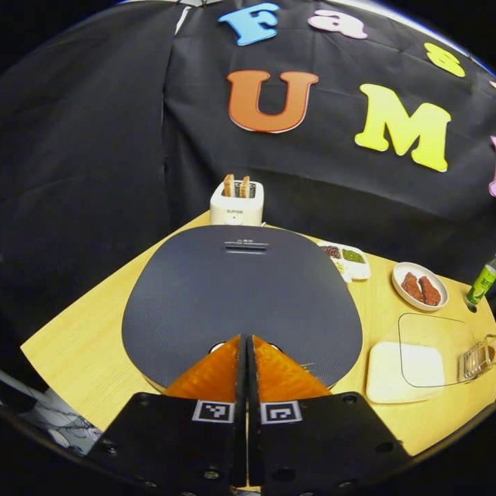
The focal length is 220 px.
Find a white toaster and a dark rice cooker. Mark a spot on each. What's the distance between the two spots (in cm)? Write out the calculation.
White toaster: pixel (236, 203), depth ≈ 44.6 cm
Dark rice cooker: pixel (242, 289), depth ≈ 18.2 cm
Gap across the image ≈ 14.9 cm
Depth gap = 44.6 − 18.2 = 26.4 cm
Distance = √(gap across the image² + depth gap²) = √(14.9² + 26.4²) = 30.3 cm
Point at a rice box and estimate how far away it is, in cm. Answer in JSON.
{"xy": [406, 364], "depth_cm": 26.6}
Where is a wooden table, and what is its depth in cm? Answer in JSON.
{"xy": [90, 358], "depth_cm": 23.2}
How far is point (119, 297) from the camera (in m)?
0.36
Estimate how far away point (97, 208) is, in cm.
61.7
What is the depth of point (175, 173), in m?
0.76
